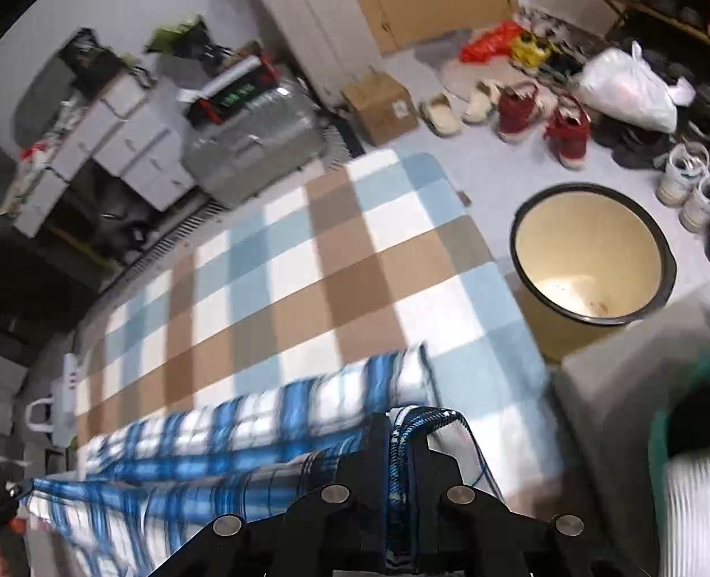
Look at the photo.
Which one is deeper in the image, the silver suitcase at (251, 142) or the plaid shirt at (251, 439)?
silver suitcase
the point at (541, 370) vs the checked blanket at (274, 279), which is further away
checked blanket at (274, 279)
Estimate how far from the lens the point at (349, 555) is. Measure in cm.
6.1
How far off is the checked blanket at (274, 279) from the plaid shirt at (251, 439)? Measure in cm.
18.3
